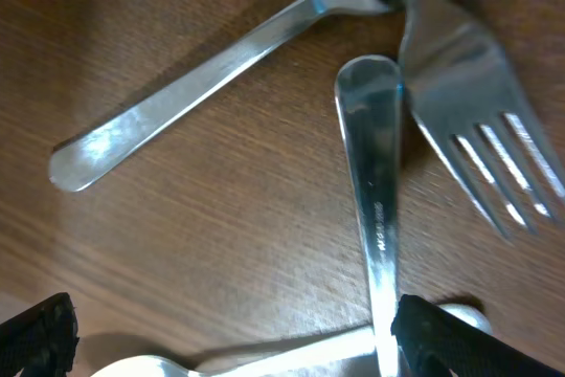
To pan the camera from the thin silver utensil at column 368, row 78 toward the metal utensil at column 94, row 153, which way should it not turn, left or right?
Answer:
right
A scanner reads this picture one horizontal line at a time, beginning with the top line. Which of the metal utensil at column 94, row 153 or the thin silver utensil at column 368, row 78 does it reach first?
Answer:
the thin silver utensil
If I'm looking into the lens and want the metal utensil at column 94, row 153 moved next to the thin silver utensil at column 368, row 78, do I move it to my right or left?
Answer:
left
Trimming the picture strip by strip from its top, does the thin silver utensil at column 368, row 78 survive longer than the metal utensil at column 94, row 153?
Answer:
no
